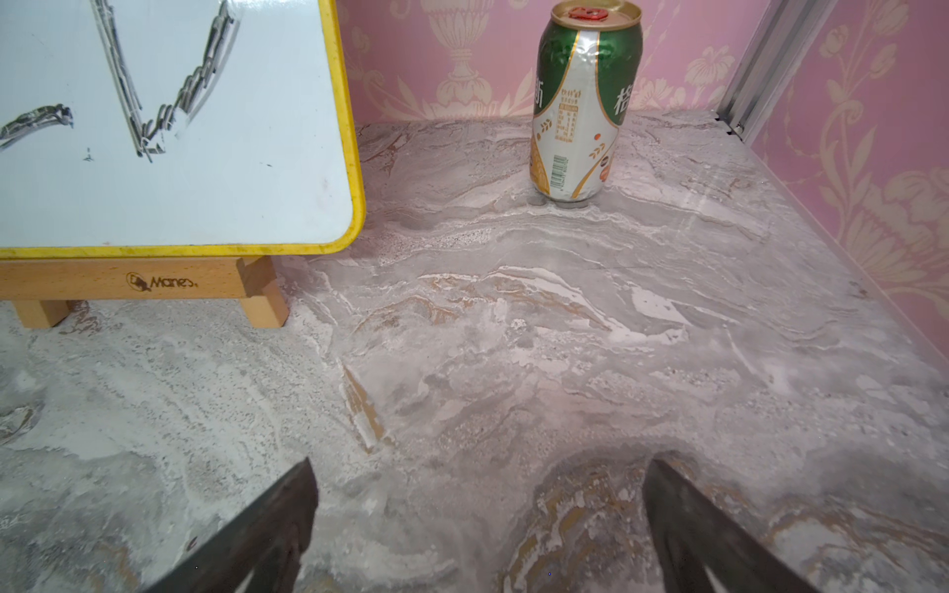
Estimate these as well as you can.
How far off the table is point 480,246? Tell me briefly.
Its height is 0.0 cm.

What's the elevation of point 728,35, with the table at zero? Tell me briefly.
It's 5.0 cm up.

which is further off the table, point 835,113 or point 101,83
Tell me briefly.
It's point 101,83.

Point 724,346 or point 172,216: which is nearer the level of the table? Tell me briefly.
It's point 724,346.

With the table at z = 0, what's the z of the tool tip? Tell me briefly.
The tips are 7.1 cm up.

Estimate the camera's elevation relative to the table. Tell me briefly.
The camera is at 17.7 cm.

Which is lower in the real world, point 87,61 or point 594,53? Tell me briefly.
It's point 594,53.

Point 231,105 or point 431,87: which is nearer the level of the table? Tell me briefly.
Point 431,87 is lower.

